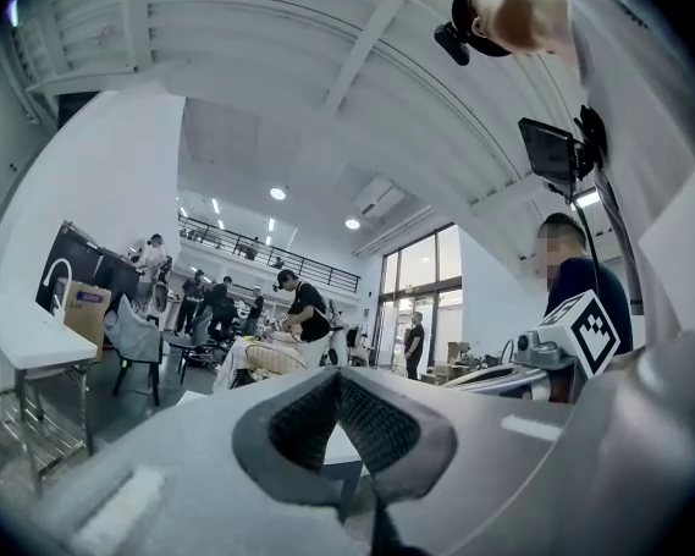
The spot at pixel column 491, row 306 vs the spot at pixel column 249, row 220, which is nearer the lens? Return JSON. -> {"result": "spot at pixel column 491, row 306"}
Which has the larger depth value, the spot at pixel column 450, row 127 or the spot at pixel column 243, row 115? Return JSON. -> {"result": "spot at pixel column 243, row 115"}
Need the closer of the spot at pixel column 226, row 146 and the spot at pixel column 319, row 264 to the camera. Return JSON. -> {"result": "spot at pixel column 226, row 146"}
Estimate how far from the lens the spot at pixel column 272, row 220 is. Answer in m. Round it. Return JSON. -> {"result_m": 7.4}
